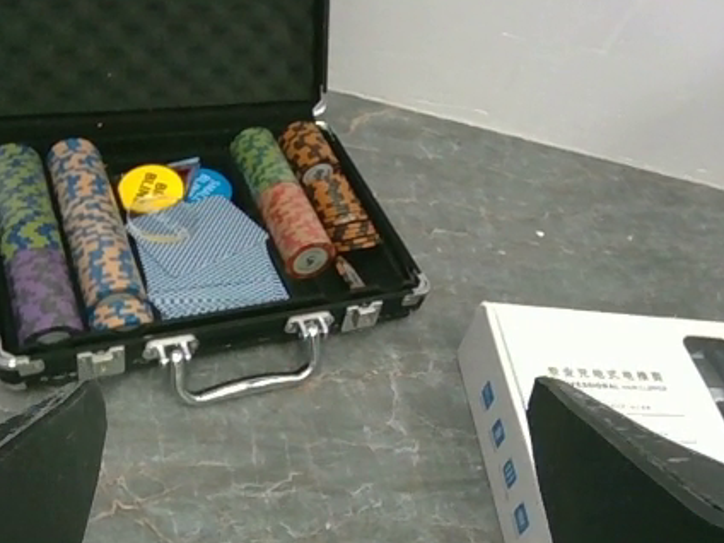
the depth at the surface at 253,386? No need to be exact. Reply in plain English.
Answer: About 0.48 metres from the camera.
the depth at the surface at 253,120? No need to be exact. Reply in plain English.
Answer: About 0.63 metres from the camera.
the depth at the surface at 105,142? No need to be exact. Reply in plain English.
Answer: About 0.56 metres from the camera.
the depth at the surface at 4,29? No need to be exact. Reply in plain English.
Answer: About 0.53 metres from the camera.
